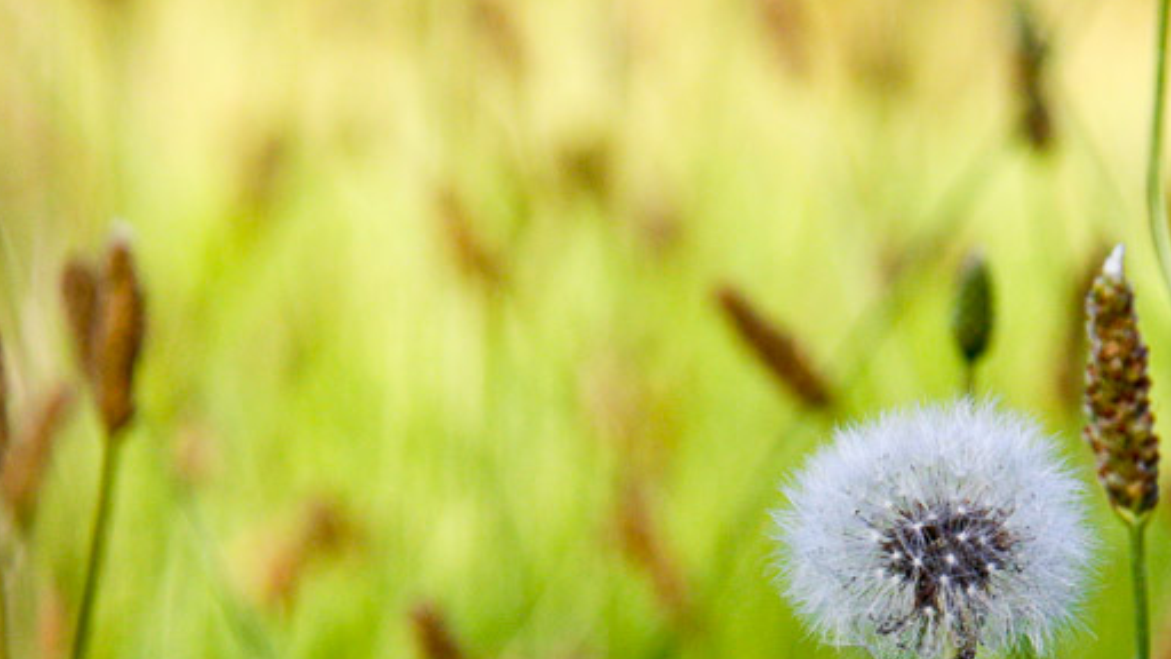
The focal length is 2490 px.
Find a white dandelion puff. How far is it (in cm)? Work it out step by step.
Position in the image: (938, 536)
Edge pixels: (781, 545), (1094, 527)
Size in pixels = sqrt((1094 - 781)^2 + (545 - 527)^2) = 314 px
Real size ≈ 4.3 cm
Depth = focal length * real size / size in pixels = 2490 * 4.3 / 314 = 34.1 cm
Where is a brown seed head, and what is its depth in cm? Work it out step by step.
Position in the image: (1121, 397)
Edge pixels: (1105, 255), (1135, 518)
Size in pixels = sqrt((1135 - 1105)^2 + (518 - 255)^2) = 265 px
Real size ≈ 3.0 cm
Depth = focal length * real size / size in pixels = 2490 * 3.0 / 265 = 28.2 cm
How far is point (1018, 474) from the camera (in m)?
0.34
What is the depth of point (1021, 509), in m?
0.33
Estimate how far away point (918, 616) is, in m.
0.33
